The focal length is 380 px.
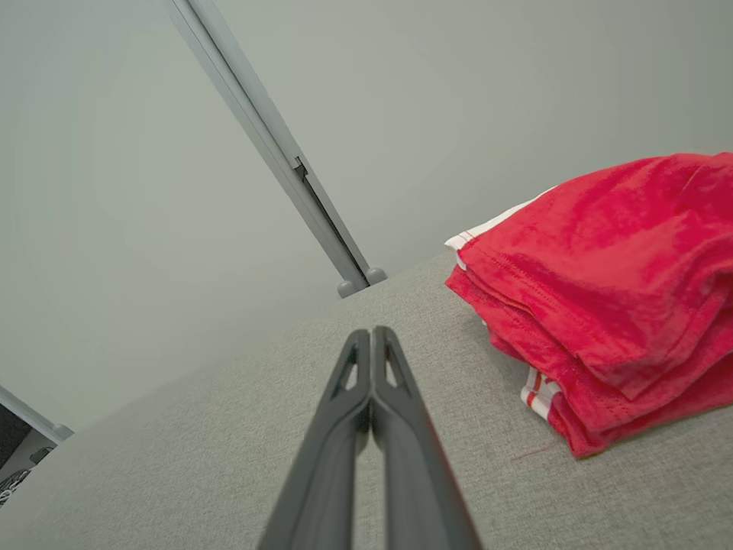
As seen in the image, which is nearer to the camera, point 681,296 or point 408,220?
point 681,296

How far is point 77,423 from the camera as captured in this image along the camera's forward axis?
3.509 feet

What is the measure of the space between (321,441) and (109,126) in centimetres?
84.5

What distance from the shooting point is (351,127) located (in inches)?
26.97

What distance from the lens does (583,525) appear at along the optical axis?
6.01 inches

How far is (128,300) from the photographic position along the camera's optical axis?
86.9cm

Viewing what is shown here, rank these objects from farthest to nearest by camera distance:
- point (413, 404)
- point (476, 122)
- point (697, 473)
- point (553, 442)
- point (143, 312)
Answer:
point (143, 312), point (476, 122), point (553, 442), point (697, 473), point (413, 404)

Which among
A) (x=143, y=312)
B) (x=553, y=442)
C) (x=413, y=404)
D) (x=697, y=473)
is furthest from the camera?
(x=143, y=312)

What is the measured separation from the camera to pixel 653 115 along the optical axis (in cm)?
65.1

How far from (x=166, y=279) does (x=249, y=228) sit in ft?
0.800

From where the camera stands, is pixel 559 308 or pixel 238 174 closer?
pixel 559 308

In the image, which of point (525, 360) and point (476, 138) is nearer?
point (525, 360)

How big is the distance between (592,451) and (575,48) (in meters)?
0.669

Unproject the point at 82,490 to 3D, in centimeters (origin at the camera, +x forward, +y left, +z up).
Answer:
(40.7, 33.4, -25.2)

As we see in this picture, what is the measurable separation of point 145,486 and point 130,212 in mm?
603

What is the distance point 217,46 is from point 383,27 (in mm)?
279

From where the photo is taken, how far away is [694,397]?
169 millimetres

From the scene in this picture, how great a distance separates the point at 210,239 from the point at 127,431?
427 mm

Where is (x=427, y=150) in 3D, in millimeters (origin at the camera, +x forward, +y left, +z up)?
(696, -108, 225)

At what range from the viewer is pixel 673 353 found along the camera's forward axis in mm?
158

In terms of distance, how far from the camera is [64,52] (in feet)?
2.128

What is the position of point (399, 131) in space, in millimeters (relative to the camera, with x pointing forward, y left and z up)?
(684, -57, 255)

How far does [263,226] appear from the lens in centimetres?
77.5
